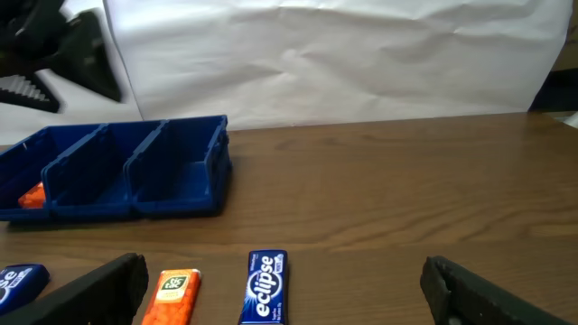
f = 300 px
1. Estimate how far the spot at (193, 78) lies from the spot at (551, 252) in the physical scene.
roughly 0.564 meters
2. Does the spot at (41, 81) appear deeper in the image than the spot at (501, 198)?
no
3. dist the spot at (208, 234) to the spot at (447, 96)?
roughly 0.508 meters
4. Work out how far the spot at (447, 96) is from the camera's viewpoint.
roughly 0.570 meters
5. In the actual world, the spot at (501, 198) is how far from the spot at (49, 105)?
roughly 0.526 meters
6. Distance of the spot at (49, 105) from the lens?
roughly 0.293 meters
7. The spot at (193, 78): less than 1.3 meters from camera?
yes
